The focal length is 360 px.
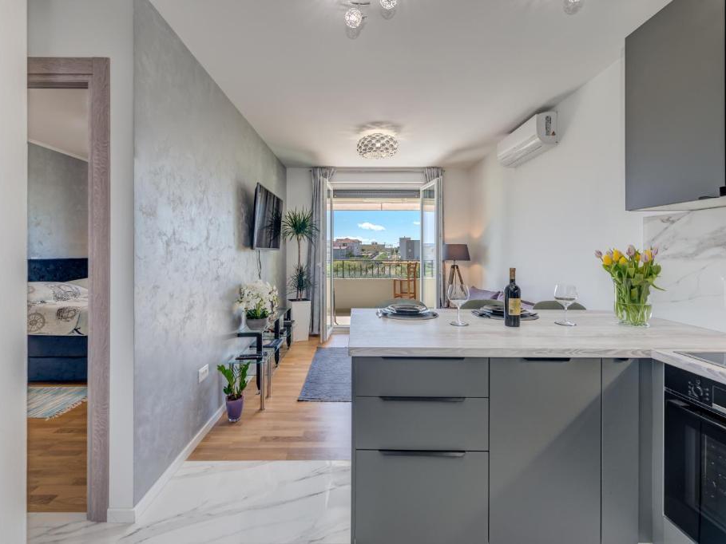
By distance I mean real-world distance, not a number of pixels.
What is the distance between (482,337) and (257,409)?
2204 millimetres

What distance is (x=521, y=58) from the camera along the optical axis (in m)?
2.49

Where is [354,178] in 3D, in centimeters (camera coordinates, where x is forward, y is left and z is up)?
(589, 15, 154)

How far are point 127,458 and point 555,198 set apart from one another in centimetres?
367

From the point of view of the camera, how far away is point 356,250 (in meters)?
8.74

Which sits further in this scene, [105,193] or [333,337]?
[333,337]

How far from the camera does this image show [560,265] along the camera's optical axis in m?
3.23

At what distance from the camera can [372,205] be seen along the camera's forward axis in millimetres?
9047

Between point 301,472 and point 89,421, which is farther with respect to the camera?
point 301,472

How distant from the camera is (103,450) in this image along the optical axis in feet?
5.76

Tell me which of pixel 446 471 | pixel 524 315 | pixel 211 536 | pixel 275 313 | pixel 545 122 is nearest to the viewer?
pixel 446 471

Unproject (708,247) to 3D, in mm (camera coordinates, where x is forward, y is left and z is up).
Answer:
(1783, -1713, 121)

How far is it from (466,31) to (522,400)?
2.11 m

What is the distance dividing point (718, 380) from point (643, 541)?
768mm

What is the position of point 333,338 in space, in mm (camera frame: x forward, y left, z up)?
(5531, 456, -1026)

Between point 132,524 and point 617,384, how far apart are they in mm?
2296

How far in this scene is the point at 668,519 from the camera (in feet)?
4.44

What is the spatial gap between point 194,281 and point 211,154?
1.00 metres

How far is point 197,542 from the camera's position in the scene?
5.40 feet

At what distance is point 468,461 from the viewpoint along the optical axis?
1.41 m

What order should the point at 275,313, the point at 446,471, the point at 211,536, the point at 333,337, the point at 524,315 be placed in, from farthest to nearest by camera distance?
the point at 333,337, the point at 275,313, the point at 524,315, the point at 211,536, the point at 446,471

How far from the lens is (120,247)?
175 cm

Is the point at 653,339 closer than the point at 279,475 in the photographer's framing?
Yes
